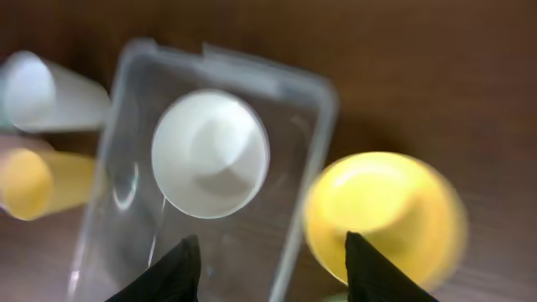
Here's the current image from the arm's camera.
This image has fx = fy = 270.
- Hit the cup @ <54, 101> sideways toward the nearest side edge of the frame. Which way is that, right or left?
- left
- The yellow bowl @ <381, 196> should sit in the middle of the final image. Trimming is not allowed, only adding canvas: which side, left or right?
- right
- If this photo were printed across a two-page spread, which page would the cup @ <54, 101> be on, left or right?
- left
